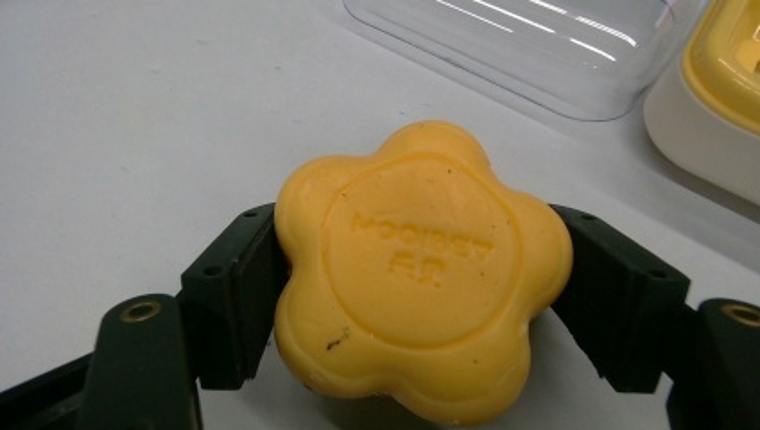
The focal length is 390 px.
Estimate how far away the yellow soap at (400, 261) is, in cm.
7.2
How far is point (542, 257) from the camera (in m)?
0.068
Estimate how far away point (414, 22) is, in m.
0.165
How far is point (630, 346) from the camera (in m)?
0.067
